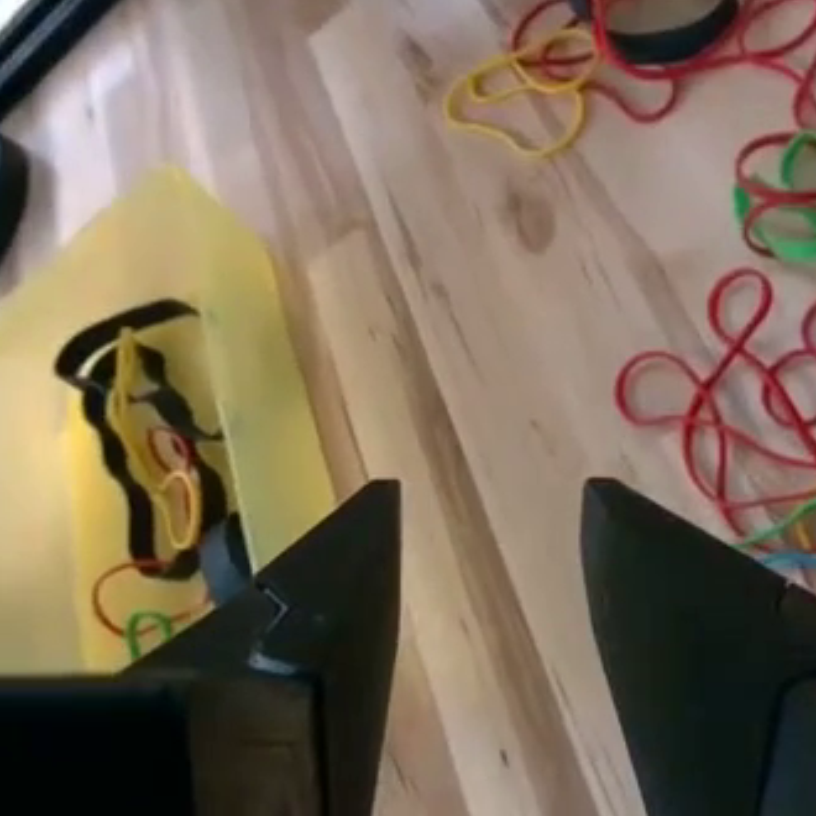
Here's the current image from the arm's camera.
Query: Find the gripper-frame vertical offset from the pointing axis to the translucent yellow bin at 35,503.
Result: 5.8 inches down
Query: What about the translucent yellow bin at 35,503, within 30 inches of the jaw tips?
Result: yep
